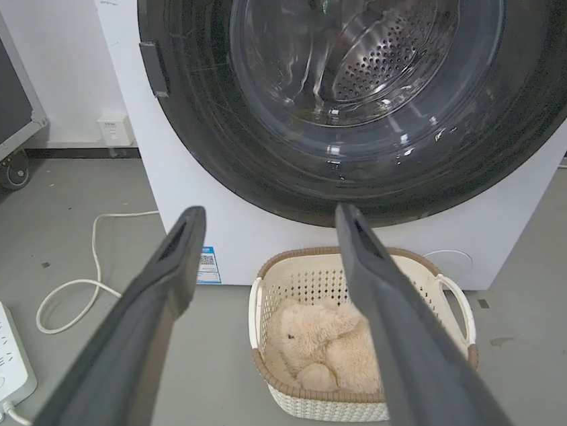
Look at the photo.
What's the camera depth reading for the spot at (485, 258)?
=> about 59 cm
Length of the straight line joining the spot at (252, 272) and the spot at (86, 157)?
=> about 89 cm
Which is the far one, the spot at (438, 21) or the spot at (252, 272)?
=> the spot at (252, 272)
Distance between the spot at (438, 21) and the spot at (215, 184) please
=> about 37 cm
